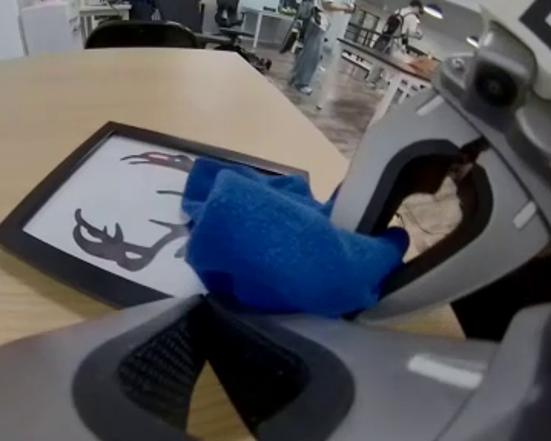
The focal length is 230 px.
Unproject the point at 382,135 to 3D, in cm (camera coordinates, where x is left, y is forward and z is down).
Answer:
(-5.5, 11.3, -4.0)

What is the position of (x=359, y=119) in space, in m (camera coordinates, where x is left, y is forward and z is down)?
(-0.959, 2.424, -1.048)

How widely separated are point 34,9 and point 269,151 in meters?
1.502

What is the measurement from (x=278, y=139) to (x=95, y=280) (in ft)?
0.783

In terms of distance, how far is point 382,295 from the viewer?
0.354 ft

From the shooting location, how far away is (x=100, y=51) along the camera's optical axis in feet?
1.032

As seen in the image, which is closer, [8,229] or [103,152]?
[8,229]

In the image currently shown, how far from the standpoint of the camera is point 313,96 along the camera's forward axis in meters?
2.469

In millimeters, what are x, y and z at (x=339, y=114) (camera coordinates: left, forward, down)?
(-718, 2331, -1067)

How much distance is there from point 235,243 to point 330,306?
44 mm

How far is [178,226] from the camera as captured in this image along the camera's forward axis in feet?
0.472

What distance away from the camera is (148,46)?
568 millimetres

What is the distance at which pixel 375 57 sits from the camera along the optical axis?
57.08 inches

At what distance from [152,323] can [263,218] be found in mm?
57

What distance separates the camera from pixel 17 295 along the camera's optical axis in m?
0.078

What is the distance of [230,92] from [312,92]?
8.545ft

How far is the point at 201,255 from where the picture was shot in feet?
0.254

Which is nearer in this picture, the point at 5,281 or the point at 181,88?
the point at 5,281

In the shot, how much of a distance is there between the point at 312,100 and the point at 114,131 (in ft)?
8.434

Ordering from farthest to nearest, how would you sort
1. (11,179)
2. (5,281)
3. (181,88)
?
(181,88) > (11,179) > (5,281)

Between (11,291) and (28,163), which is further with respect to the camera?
(28,163)

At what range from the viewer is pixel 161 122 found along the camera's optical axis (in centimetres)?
22.0

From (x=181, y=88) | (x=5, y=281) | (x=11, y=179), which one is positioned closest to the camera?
(x=5, y=281)
